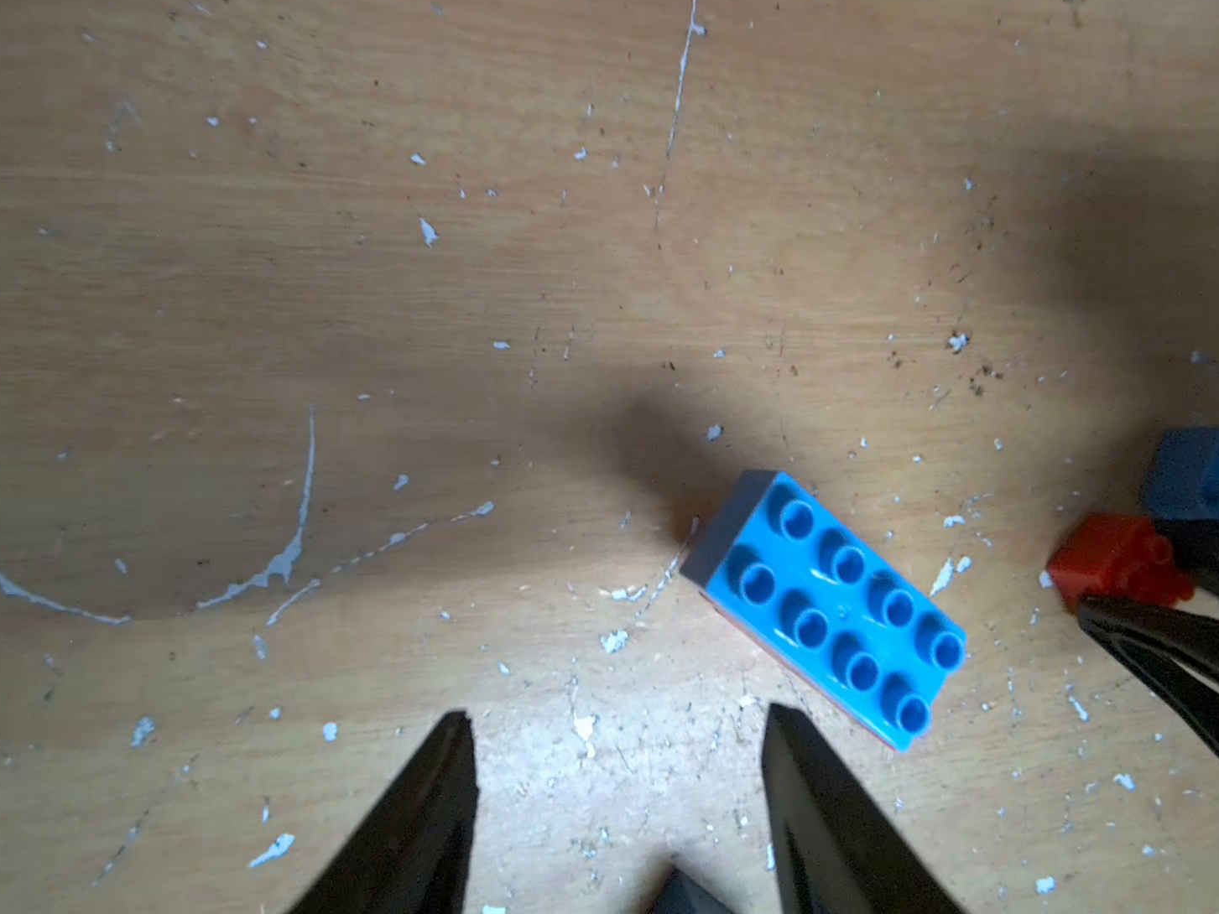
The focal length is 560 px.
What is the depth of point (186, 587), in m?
0.154
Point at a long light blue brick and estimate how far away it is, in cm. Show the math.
Pixel: (832, 605)
Edges: (720, 512), (934, 700)
Span in pixels = sqrt((934 - 720)^2 + (700 - 512)^2) = 285 px
Actual span: about 7.5 cm
Depth = focal length * actual span / span in pixels = 560 * 7.5 / 285 = 14.7 cm
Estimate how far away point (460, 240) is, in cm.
17.3
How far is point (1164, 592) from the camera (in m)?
0.200
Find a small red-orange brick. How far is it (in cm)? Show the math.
Pixel: (1112, 569)
Edges: (1118, 514), (1121, 597)
Span in pixels = sqrt((1121 - 1118)^2 + (597 - 514)^2) = 83 px
Actual span: about 2.9 cm
Depth = focal length * actual span / span in pixels = 560 * 2.9 / 83 = 19.6 cm
